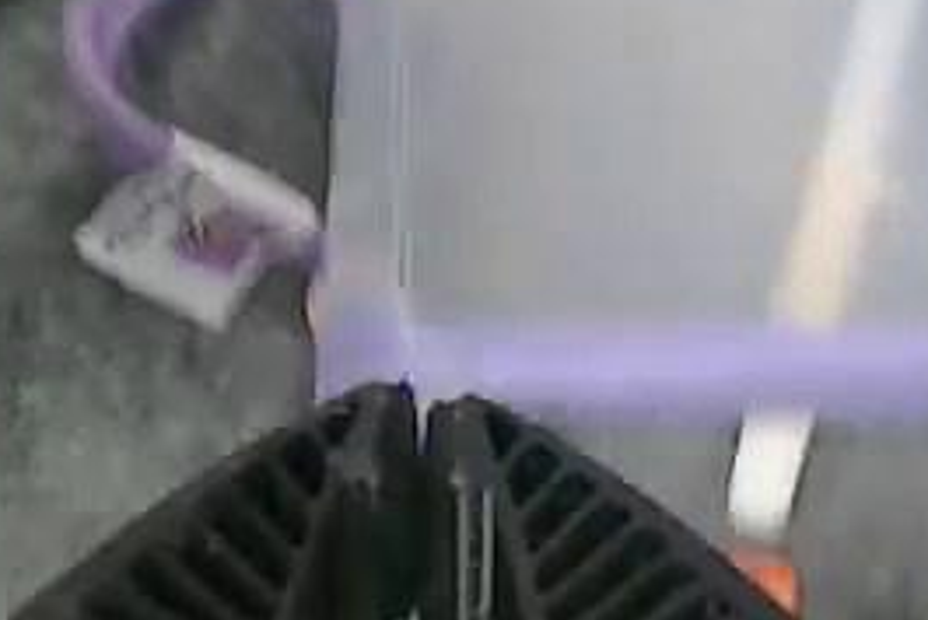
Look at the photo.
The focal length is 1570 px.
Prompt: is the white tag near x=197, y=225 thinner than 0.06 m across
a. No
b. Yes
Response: b

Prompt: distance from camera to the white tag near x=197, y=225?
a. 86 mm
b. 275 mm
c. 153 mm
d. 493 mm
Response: b

